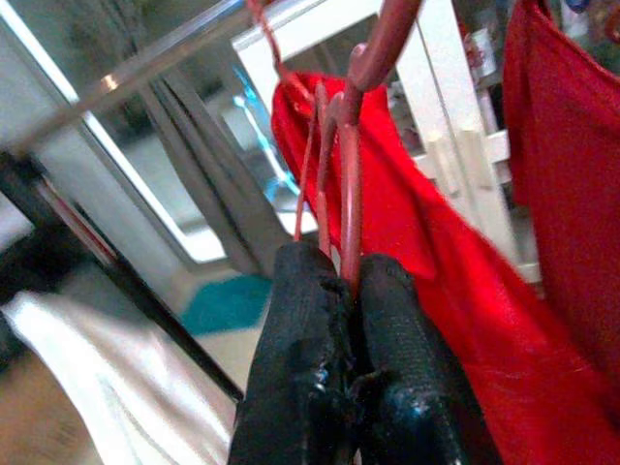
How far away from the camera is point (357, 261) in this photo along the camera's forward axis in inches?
3.24

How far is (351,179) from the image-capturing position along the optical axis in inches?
3.40

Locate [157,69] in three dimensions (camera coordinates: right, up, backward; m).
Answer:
(-0.128, 0.133, -0.325)

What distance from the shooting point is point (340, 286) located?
74mm

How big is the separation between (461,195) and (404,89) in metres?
0.274

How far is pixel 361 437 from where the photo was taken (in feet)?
0.203

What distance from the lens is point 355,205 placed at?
8.6 cm

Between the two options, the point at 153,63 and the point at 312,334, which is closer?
the point at 312,334

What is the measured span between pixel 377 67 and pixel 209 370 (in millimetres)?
649

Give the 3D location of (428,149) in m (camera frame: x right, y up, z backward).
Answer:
(0.255, 0.170, -0.840)

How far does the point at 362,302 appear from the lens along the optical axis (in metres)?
0.075

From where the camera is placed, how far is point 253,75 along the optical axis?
0.851m

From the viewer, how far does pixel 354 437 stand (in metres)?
0.061

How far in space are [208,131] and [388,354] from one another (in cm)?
133.4

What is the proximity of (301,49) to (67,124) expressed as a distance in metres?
0.527

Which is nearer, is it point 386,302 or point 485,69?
point 386,302

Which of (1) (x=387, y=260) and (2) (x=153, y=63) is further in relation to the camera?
(2) (x=153, y=63)
